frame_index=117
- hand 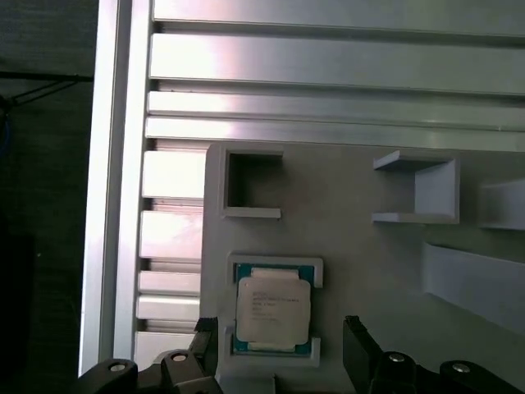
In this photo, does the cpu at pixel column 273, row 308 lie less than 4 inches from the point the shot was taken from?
nope
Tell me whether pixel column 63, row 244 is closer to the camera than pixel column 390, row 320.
nope
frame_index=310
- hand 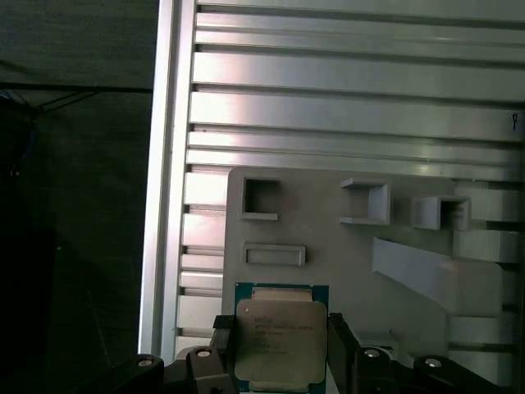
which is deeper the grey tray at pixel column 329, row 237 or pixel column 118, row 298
pixel column 118, row 298
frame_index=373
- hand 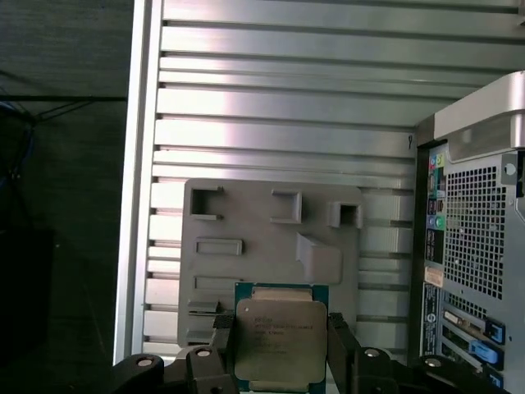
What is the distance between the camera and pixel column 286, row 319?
5.9 inches
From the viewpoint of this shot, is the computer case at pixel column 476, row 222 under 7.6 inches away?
nope
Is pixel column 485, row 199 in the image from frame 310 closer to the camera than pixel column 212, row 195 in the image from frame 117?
nope
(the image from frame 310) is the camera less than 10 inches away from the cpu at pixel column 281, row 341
yep
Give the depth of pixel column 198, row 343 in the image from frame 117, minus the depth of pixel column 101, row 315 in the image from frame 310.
-40.5 inches
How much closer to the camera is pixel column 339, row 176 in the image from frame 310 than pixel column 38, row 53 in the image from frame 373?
38.3 inches
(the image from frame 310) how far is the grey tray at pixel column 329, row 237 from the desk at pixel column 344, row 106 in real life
5.1 inches
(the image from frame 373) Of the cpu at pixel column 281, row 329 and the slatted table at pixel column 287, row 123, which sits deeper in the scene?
the slatted table
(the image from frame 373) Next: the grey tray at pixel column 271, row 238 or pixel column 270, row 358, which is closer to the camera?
pixel column 270, row 358
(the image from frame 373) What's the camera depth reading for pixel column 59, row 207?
49.5 inches
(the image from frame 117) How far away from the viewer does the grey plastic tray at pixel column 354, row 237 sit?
8.2 inches
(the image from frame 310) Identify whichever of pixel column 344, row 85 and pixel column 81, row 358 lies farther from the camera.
pixel column 81, row 358
